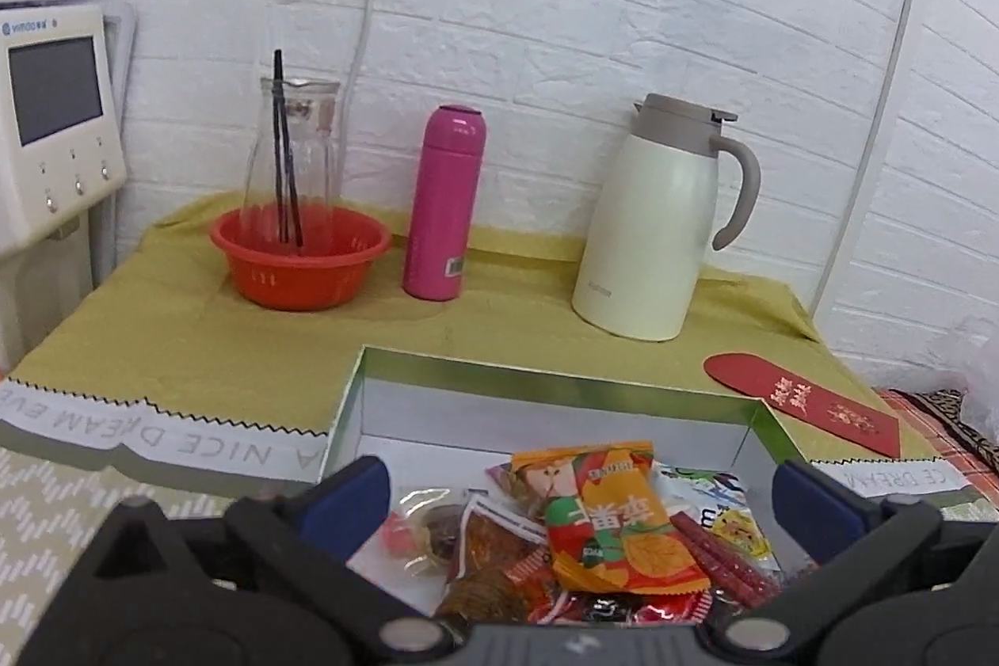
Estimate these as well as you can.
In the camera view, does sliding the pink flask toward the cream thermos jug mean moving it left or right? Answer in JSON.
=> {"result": "right"}
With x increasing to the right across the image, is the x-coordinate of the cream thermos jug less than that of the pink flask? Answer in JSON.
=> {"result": "no"}
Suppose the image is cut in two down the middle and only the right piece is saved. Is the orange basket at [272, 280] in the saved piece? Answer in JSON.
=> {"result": "no"}
